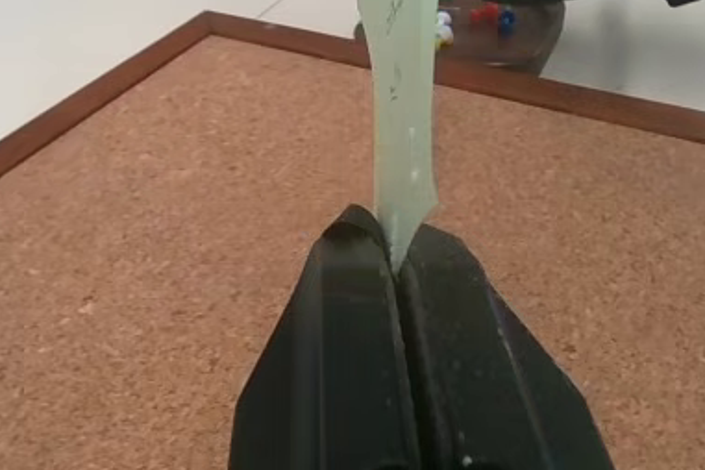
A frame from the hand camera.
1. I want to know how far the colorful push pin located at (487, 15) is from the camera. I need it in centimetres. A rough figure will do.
about 34 centimetres
